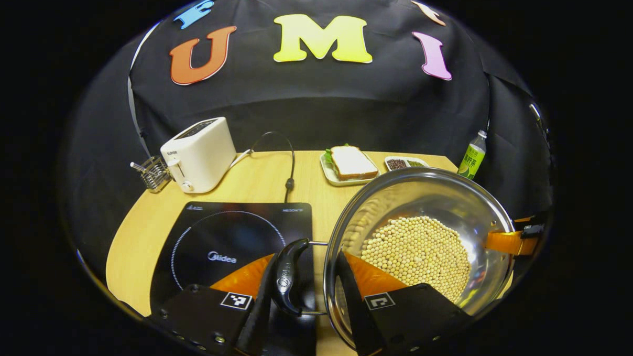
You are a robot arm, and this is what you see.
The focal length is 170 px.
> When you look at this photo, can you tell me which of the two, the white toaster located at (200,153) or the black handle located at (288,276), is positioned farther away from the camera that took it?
the white toaster
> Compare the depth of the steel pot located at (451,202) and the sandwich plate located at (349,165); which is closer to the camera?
The steel pot, by the look of it.
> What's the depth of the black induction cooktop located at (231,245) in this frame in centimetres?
Its depth is about 20.2cm.
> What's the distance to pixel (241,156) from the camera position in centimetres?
It's about 49.5cm away.
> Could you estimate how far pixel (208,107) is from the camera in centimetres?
It's roughly 46.9cm from the lens.
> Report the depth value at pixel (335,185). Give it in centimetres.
I'd estimate 39.4cm.
